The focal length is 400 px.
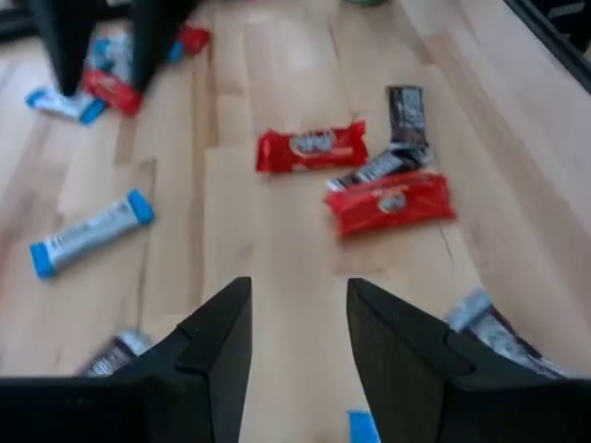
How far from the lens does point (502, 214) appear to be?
28.2 centimetres

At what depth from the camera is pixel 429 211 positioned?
0.280 m

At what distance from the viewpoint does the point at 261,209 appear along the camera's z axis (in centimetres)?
30.5

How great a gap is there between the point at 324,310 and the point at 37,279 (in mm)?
217

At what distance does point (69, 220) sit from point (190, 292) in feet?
0.444

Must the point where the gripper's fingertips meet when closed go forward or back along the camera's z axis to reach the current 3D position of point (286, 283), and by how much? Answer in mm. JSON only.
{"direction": "forward", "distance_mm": 157}

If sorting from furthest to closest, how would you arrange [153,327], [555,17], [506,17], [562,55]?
[555,17] → [506,17] → [562,55] → [153,327]

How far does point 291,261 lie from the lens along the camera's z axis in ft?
0.907

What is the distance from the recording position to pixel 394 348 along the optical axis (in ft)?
0.252

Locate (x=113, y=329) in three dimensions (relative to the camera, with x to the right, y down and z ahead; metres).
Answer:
(-0.123, 0.073, 0.259)

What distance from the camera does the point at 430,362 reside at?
6.5cm

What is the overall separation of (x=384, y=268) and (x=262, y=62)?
0.267 meters

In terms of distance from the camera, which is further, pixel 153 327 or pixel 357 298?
pixel 153 327

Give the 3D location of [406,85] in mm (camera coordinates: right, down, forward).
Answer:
(101, -124, 372)

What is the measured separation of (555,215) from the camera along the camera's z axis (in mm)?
278

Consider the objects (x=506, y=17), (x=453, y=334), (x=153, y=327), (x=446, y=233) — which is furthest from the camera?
(x=506, y=17)

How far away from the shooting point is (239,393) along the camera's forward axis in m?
0.082

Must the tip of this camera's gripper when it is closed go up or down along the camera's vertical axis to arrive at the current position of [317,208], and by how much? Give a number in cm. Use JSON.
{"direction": "up", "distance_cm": 3.0}

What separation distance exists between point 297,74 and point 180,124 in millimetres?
126

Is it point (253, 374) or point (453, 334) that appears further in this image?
point (253, 374)

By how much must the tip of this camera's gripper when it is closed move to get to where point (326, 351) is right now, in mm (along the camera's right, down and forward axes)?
(17, 57, 129)

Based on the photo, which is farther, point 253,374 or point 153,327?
point 153,327

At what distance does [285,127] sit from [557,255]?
0.224m

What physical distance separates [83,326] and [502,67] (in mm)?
408

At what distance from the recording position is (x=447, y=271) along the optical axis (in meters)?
0.262

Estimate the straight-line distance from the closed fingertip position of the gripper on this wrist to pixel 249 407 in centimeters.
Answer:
14.6

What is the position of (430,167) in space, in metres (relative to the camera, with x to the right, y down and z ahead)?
(0.101, -0.041, 0.311)
